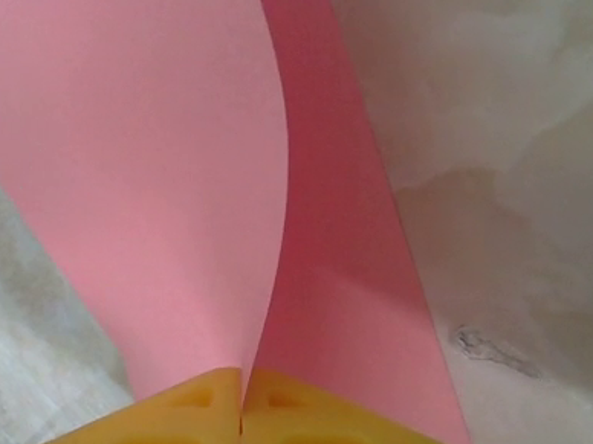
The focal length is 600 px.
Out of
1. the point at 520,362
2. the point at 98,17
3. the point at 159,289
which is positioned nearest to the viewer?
the point at 520,362

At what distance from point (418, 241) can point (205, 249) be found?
0.05m

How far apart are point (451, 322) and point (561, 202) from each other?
30 millimetres

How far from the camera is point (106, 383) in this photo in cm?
21.4

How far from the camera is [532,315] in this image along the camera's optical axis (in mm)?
91

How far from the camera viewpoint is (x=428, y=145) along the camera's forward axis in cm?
8.9

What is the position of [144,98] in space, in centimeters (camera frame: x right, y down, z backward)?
(-3.2, -2.6, -12.5)

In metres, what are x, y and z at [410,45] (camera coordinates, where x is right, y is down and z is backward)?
(0.016, -0.025, -0.084)

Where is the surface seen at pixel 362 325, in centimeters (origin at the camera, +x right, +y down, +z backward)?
(1.2, 1.8, -11.1)

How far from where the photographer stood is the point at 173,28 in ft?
0.36

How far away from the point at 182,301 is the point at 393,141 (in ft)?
0.26

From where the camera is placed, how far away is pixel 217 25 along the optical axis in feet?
0.34

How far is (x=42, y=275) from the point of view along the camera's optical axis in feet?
0.69

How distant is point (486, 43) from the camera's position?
77 millimetres

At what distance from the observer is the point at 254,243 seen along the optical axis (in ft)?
0.40

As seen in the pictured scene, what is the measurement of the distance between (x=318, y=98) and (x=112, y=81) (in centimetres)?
5.7

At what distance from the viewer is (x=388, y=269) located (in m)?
0.10

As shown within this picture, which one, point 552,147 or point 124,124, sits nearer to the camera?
point 552,147

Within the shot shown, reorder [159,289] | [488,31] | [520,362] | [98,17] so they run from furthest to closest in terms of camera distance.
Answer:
[159,289] → [98,17] → [520,362] → [488,31]

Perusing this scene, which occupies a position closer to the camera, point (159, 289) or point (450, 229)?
point (450, 229)

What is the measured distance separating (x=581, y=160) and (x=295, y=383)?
0.155 feet

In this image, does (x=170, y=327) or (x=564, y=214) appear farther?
(x=170, y=327)

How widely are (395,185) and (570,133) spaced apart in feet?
0.09
